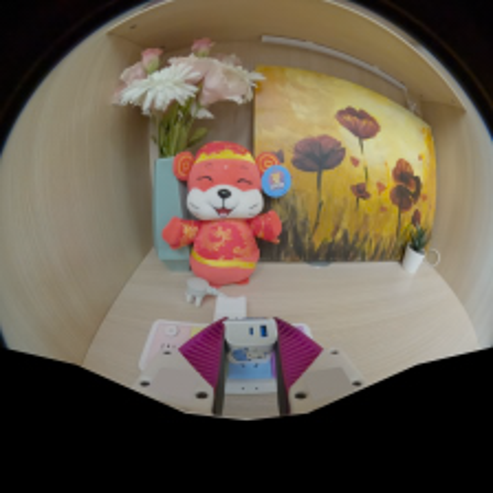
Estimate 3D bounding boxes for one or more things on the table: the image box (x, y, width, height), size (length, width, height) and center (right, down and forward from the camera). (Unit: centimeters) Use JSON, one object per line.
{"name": "white power adapter", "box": [185, 277, 61, 44], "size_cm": [9.7, 4.1, 3.8], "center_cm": [-4.4, 8.3, 25.1]}

